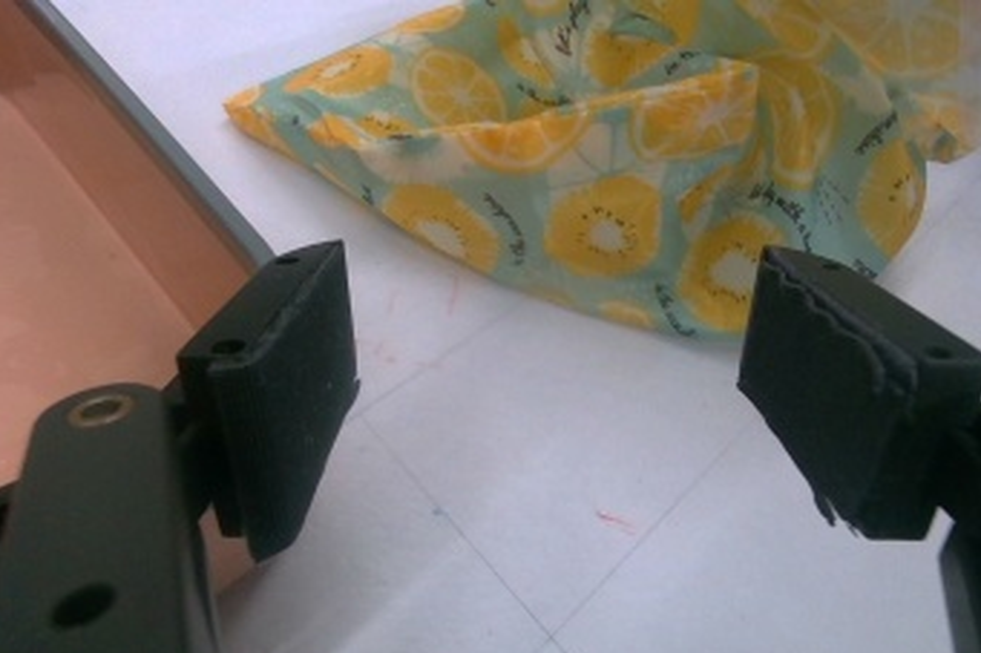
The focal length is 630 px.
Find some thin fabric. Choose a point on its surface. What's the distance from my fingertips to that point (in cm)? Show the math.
Where the fingertips would meet: pixel (537, 318), depth ≈ 10.8 cm
Thin fabric: pixel (599, 142), depth ≈ 22.8 cm
Ahead = object depth − fingertip depth = 22.8 − 10.8 = 12.0 cm
Right of the fingertips ≈ 2.8 cm
Down from the fingertips ≈ -7.0 cm
Straight-line distance = √(ahead² + right² + down²) = √(12.0² + 2.8² + (-7.0)²) = 14.2 cm
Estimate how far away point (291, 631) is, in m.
0.170
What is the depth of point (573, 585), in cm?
19.0
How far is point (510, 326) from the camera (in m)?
0.239
